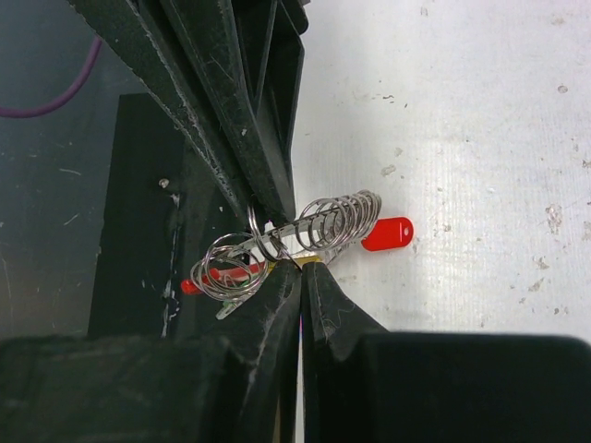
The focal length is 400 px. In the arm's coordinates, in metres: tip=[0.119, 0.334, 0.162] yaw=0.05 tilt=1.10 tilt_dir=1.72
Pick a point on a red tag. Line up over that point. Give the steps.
Red tag: pixel (391, 235)
Where the gripper would land: (344, 291)
Error right in the image ≈ 0.036 m
Error up in the image ≈ 0.039 m
Image right, in the arm's axes = (cos(yaw), sin(yaw)) = (cos(0.05), sin(0.05)) = (0.999, 0.050)
Image up, in the arm's axes = (-sin(yaw), cos(yaw)) = (-0.050, 0.999)
Move = error right × image right + error up × image up = 0.036 × (0.999, 0.050) + 0.039 × (-0.050, 0.999) = (0.034, 0.041) m
Goal = tip + move = (0.119, 0.334) + (0.034, 0.041) = (0.153, 0.375) m
Length of the move = √(0.034² + 0.041²) = 0.053 m
Lined up already (within 0.02 m)? 0.053 ≥ 0.02, so no
